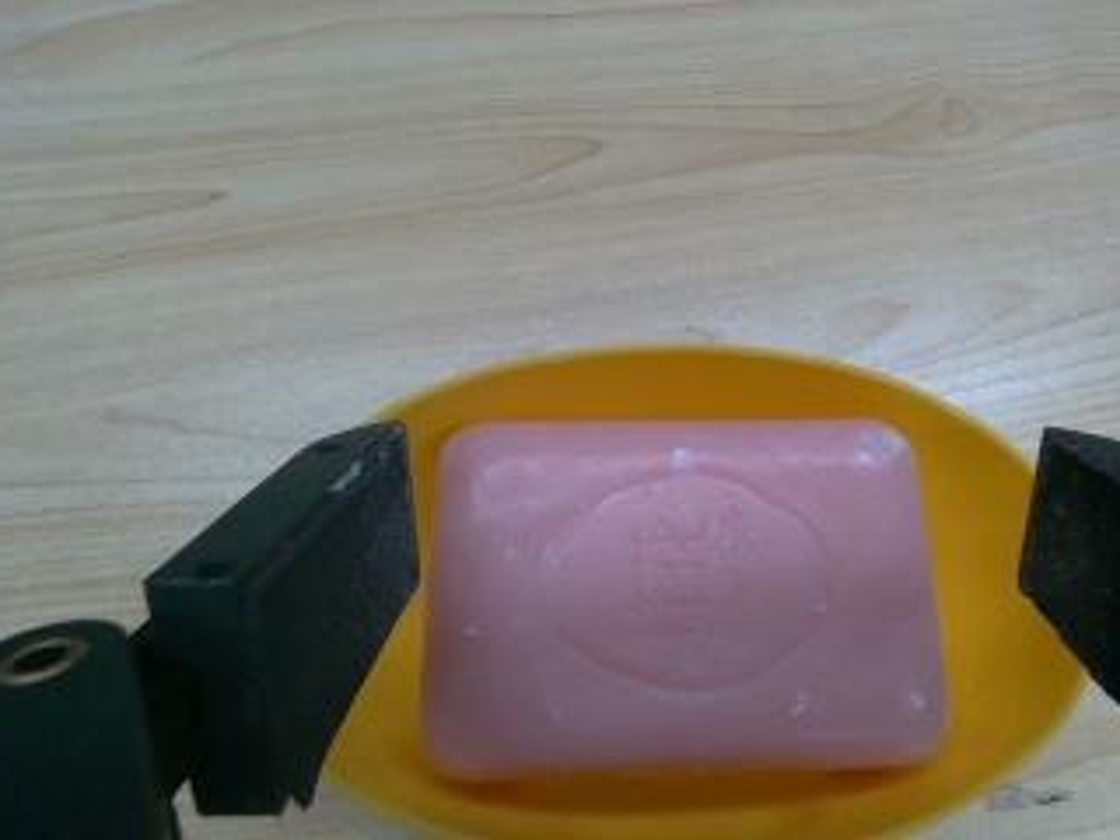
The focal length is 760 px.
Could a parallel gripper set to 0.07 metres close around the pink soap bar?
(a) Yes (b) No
a
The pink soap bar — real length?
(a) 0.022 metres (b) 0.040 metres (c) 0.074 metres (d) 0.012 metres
c
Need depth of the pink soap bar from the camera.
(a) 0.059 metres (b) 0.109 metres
b
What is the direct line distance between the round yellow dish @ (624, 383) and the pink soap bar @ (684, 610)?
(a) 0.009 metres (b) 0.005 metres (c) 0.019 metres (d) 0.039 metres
d
